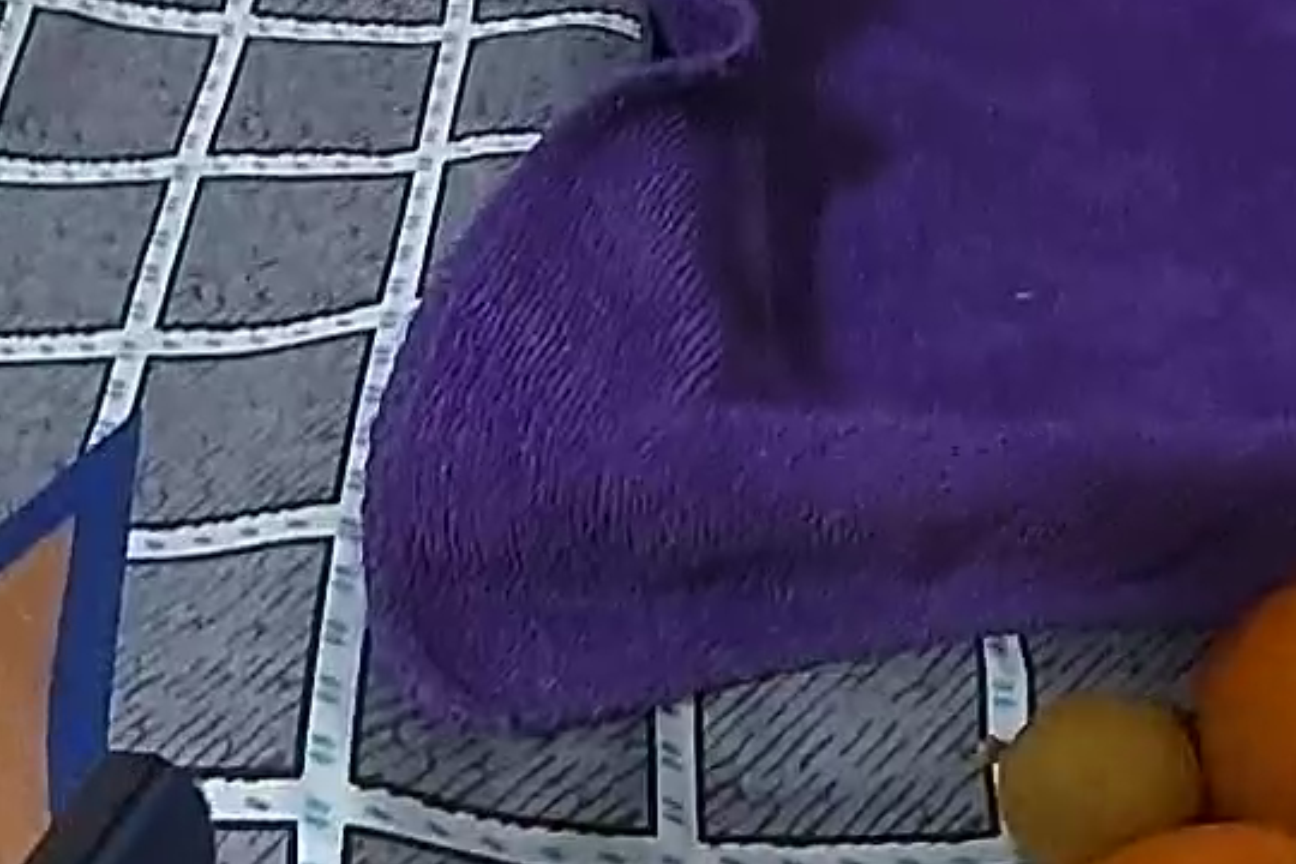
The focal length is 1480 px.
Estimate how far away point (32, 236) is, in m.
0.22
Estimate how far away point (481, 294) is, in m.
0.17
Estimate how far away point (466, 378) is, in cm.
16.6
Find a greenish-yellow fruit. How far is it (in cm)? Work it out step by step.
Location: (1098, 774)
Opposite edges: (1001, 816), (1188, 730)
Size in pixels = √((1188 − 1001)² + (816 − 730)²) = 206 px
Physical size ≈ 2.4 cm
Depth = focal length × physical size ÷ size in pixels = 1480 × 2.4 ÷ 206 = 17.2 cm
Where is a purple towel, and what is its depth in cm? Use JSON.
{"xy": [1162, 166], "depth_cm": 25.1}
